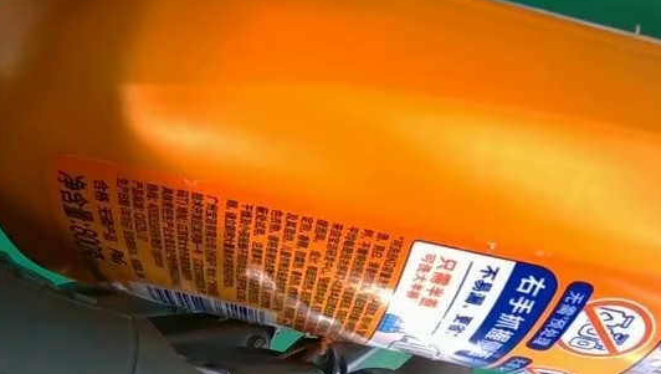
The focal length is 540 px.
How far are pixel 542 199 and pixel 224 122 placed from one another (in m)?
0.05

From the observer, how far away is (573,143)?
86 millimetres

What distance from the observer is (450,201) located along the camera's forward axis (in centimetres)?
8.8

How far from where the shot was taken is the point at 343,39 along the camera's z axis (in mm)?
88

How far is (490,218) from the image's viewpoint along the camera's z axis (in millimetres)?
89

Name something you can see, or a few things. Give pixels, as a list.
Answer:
- printed label [434, 290]

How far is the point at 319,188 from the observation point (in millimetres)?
88

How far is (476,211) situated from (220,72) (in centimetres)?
4.7

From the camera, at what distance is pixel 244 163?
87mm

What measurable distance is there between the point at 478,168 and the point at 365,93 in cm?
2.2

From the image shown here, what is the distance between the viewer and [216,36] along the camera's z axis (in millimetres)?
86

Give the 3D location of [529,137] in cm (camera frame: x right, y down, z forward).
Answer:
(3.1, -0.8, 8.5)

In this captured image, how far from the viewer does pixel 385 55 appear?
87 millimetres

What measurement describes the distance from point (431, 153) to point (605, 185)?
28 millimetres

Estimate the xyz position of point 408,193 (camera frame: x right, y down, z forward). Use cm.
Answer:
(1.3, 0.1, 8.8)
